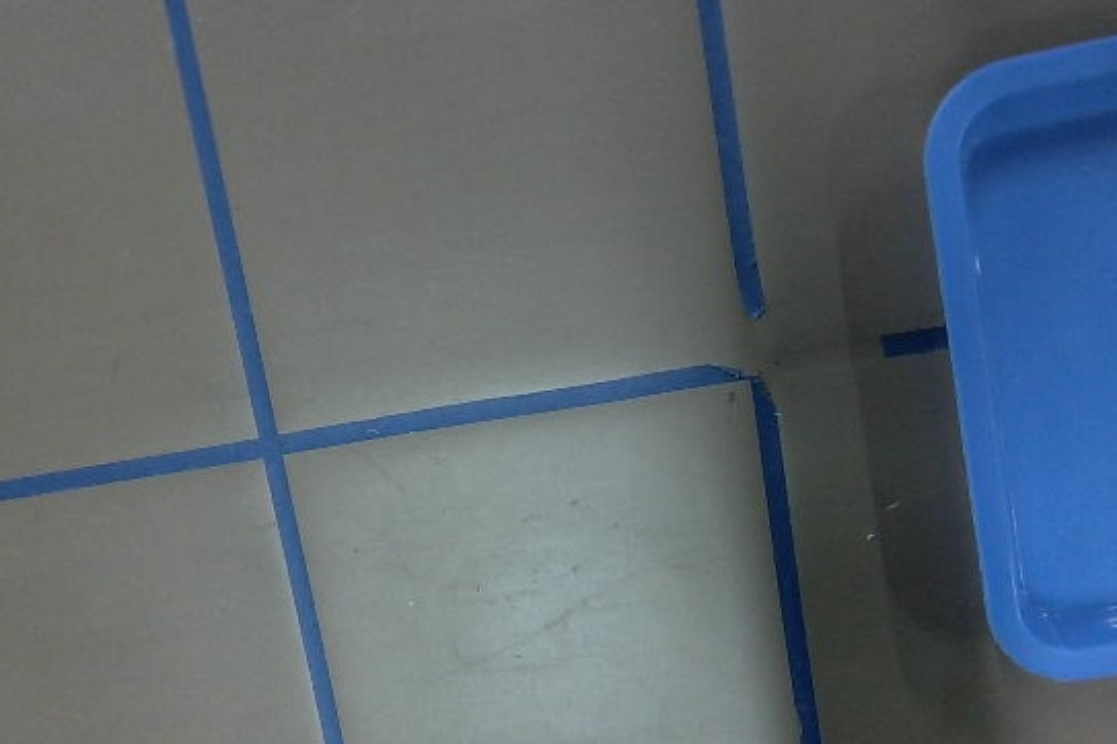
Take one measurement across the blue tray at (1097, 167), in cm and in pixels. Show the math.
True size ≈ 26.5 cm
Opposite edges: (1095, 42), (1095, 675)
Size in the image = 675 - 42 = 633 px
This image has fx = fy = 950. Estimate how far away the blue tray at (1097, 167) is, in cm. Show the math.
Depth = focal length × true size / size in the image = 950 × 26.5 / 633 = 39.8 cm
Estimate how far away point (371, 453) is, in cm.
46.7
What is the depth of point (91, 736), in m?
0.506
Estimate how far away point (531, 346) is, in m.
0.451
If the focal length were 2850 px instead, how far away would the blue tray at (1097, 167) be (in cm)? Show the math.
Depth = focal length × true size / size in the image = 2850 × 26.5 / 633 = 119.3 cm
